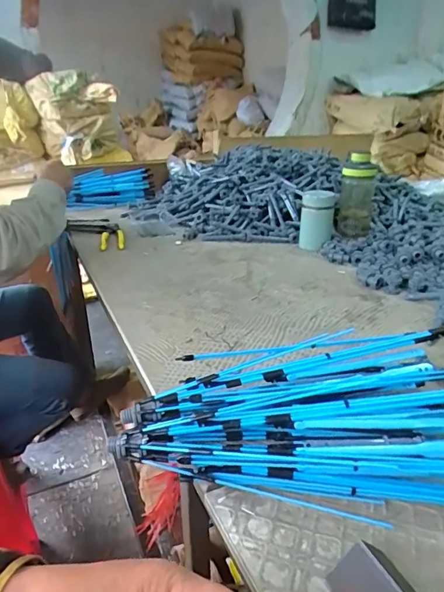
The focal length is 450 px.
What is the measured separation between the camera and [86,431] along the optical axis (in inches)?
59.88

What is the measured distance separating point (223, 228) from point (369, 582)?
79.4 cm

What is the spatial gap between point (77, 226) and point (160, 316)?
1.714 feet

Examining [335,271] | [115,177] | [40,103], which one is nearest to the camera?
[335,271]

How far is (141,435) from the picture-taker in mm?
377

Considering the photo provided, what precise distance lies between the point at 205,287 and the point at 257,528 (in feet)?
1.487

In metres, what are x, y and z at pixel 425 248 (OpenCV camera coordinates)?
(0.376, -0.088, 0.821)

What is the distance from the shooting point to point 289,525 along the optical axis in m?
0.340

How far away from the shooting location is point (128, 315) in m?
0.636

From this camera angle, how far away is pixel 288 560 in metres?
0.313

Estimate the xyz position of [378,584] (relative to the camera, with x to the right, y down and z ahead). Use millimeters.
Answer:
(97, 180, 277)

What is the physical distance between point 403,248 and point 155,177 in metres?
0.787

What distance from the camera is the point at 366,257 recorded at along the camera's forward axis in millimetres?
835

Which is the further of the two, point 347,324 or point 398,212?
point 398,212

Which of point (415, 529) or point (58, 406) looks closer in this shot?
point (415, 529)

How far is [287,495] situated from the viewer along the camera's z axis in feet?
1.179

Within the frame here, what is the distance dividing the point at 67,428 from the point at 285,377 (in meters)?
1.316

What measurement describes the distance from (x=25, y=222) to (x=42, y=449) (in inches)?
39.12

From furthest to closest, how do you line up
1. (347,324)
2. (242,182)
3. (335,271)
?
(242,182)
(335,271)
(347,324)

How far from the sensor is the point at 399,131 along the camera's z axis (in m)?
2.629

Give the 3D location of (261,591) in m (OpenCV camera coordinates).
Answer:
(0.026, 0.195, 0.294)

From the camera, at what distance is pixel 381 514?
1.143ft
